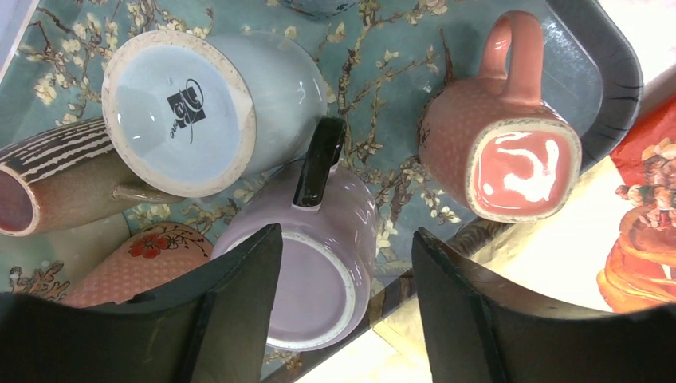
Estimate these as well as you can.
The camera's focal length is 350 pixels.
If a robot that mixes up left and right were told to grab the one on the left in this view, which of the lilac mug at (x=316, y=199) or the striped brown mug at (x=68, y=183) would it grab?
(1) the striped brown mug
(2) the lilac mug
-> 2
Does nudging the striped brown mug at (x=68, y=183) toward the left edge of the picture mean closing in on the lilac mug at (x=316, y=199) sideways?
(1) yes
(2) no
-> 2
